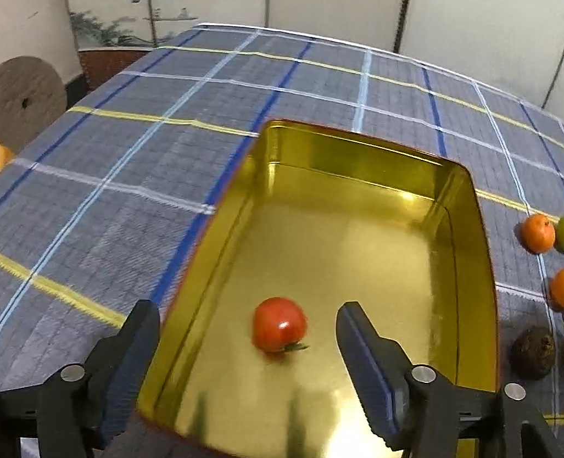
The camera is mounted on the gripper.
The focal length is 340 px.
> How far apart are the spot at pixel column 220, row 447 and the spot at pixel column 82, row 252 in real space, point to point? I need it in centimetres. Round it. Leave out the unit.
17
> How distant is the spot at pixel column 479, row 273 from the spot at pixel column 24, row 67? I need it in centimetres. Round it. Leave out the unit.
165
> Could you check which is nearer to the camera, the spot at pixel column 73, row 61 or the spot at pixel column 24, row 67?
spot at pixel column 24, row 67
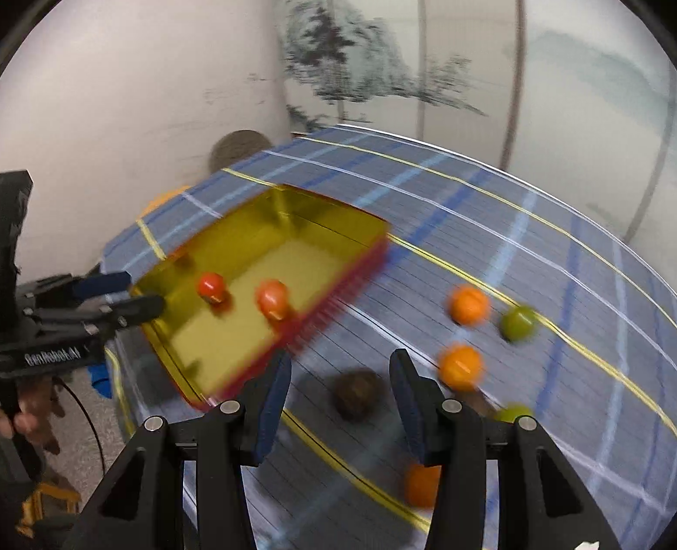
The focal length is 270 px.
> How far apart are the spot at pixel column 274, row 89 and the spot at pixel column 305, row 493 in real space, point to point? I need it in centimetres. Round it. Leave out the unit.
200
> How distant is the spot at pixel column 220, row 436 from the spot at pixel column 141, row 266? I need it in centimetres. Round it. Leave out the unit.
38
> Could you check which is nearer to the camera, the spot at pixel column 141, row 266 or the spot at pixel column 354, row 109?
spot at pixel column 141, row 266
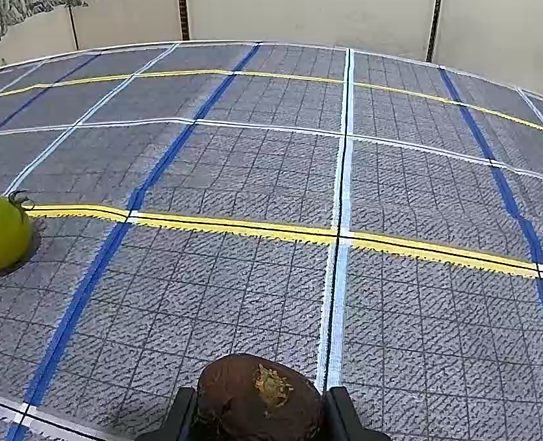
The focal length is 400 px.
> How far apart are the spot at pixel column 463, row 267 and the spot at pixel column 465, row 193 in real space, point to point? I need it in centimetres. Round it. Leave out the unit.
6
> How distant is the spot at pixel column 524, row 380 from the spot at pixel column 534, row 234? I need it in centimetres. Round it. Leave out the unit.
10
> Could you check which is nearer to the camera, the spot at pixel column 180, row 170 or the spot at pixel column 463, row 267?
spot at pixel column 463, row 267
